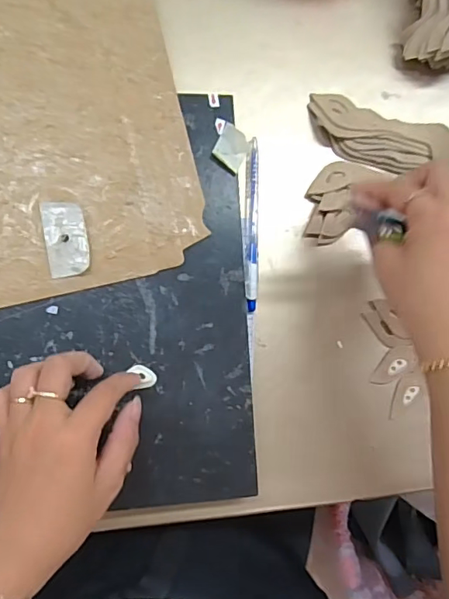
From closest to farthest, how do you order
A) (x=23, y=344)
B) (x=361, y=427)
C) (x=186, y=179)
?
(x=23, y=344) < (x=186, y=179) < (x=361, y=427)

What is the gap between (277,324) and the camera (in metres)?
0.42

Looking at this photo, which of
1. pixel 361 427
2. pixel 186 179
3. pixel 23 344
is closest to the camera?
pixel 23 344

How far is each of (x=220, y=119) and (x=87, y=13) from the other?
120 mm

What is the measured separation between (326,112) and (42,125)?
223mm

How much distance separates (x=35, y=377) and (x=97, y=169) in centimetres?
15.6

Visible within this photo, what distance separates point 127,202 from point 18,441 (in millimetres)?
182

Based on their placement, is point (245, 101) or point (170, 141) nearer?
point (170, 141)

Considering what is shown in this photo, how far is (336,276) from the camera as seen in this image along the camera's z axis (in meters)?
0.44

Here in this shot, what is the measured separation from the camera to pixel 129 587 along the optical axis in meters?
0.37

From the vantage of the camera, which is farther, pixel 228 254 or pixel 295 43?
pixel 295 43

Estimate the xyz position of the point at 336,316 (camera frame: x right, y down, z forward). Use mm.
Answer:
(91, 16, 435)

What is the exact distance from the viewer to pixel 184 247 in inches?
15.24

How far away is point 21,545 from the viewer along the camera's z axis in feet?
0.91

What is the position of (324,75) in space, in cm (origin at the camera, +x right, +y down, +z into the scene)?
(8.1, -18.3, 45.6)

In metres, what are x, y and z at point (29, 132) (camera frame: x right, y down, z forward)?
(-0.137, -0.116, 0.370)

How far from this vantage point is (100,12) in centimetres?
39.3

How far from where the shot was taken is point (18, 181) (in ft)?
1.20

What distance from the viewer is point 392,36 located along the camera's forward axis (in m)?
0.48

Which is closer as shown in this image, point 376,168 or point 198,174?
point 198,174

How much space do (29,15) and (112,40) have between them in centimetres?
5.9

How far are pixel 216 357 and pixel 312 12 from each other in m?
0.30

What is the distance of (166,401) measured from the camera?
0.37 meters
